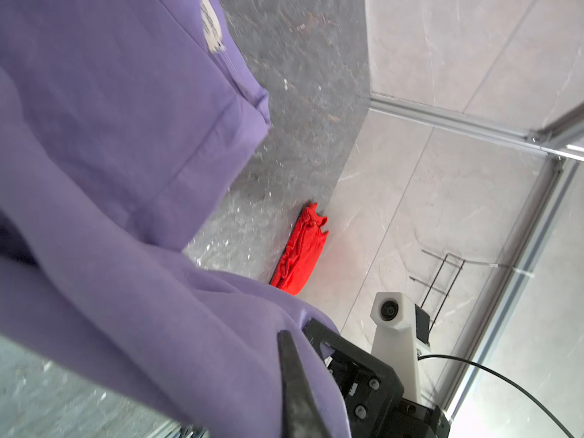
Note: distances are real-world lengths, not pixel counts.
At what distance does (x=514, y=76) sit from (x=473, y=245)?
37.4 centimetres

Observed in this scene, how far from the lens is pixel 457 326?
686mm

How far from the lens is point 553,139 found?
0.590 metres

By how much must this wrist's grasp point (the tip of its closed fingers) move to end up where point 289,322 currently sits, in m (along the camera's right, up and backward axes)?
(0.008, 0.009, -0.002)

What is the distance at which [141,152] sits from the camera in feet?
0.505

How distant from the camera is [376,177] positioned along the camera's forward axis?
771mm

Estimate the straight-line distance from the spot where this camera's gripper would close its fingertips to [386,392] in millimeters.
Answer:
116

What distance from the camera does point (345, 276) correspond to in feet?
2.584

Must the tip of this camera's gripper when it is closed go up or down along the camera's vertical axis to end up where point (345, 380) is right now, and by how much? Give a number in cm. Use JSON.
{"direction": "down", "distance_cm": 5.8}

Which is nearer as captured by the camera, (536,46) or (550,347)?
(536,46)

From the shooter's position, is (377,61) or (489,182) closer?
(377,61)

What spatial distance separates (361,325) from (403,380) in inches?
24.27

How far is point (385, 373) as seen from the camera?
177mm

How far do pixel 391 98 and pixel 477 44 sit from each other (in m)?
0.284

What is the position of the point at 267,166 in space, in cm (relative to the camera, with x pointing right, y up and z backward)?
(-3.6, 7.1, -34.5)

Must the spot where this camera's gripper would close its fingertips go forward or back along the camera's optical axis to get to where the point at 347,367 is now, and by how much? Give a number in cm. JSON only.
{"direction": "forward", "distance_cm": 8.7}

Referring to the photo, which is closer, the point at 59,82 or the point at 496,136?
the point at 59,82

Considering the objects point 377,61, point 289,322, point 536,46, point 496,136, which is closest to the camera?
point 289,322

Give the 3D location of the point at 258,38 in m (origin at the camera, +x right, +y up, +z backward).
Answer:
(-0.033, 0.164, -0.230)

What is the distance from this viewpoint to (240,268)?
396 mm

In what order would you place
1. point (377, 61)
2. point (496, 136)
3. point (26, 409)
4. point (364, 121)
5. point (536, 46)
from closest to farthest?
point (26, 409) → point (536, 46) → point (377, 61) → point (496, 136) → point (364, 121)

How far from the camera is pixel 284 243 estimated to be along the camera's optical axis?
0.544m

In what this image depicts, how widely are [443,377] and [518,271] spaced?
1.017ft

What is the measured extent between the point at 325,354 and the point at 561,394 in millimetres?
758

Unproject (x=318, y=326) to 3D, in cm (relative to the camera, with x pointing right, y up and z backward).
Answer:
(1.8, -7.2, -18.3)

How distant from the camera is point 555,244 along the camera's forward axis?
61.9 centimetres

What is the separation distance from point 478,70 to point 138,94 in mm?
630
